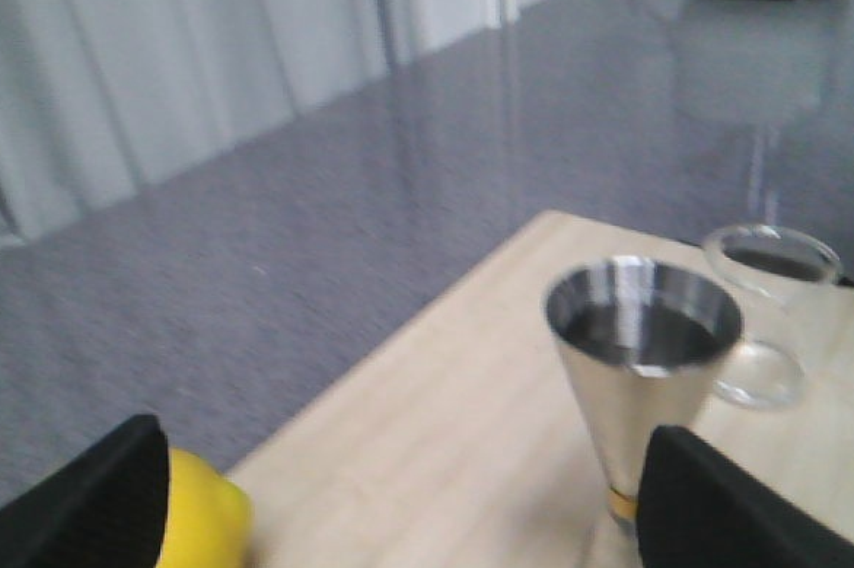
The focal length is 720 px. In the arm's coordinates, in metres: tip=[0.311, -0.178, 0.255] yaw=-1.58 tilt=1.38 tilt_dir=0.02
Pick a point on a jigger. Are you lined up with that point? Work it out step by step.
Jigger: pixel (643, 385)
Going straight down, the gripper lands: below the image
Offset right in the image ≈ 0.053 m
Offset up in the image ≈ 0.049 m
Image right, in the arm's axes = (cos(yaw), sin(yaw)) = (cos(-1.58), sin(-1.58)) = (-0.009, -1.000)
Image up, in the arm's axes = (-sin(yaw), cos(yaw)) = (1.000, -0.009)
Move = offset right × image right + offset up × image up = 0.053 × (-0.009, -1.000) + 0.049 × (1.000, -0.009) = (0.049, -0.053) m
New position = tip + move = (0.311, -0.178) + (0.049, -0.053) = (0.360, -0.231) m
Length of the move = √(0.049² + (-0.053)²) = 0.072 m
Lined up (within 0.02 m)? 0.072 ≥ 0.02, so no
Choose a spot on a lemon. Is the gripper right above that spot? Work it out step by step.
Lemon: pixel (198, 565)
Going straight down, the gripper lands: below the image
Offset right in the image ≈ -0.073 m
Offset up in the image ≈ 0.055 m
Image right, in the arm's axes = (cos(yaw), sin(yaw)) = (cos(-1.58), sin(-1.58)) = (-0.009, -1.000)
Image up, in the arm's axes = (-sin(yaw), cos(yaw)) = (1.000, -0.009)
Move = offset right × image right + offset up × image up = -0.073 × (-0.009, -1.000) + 0.055 × (1.000, -0.009) = (0.056, 0.073) m
New position = tip + move = (0.311, -0.178) + (0.056, 0.073) = (0.367, -0.105) m
Length of the move = √(0.056² + 0.073²) = 0.092 m
Lined up (within 0.02 m)? 0.092 ≥ 0.02, so no
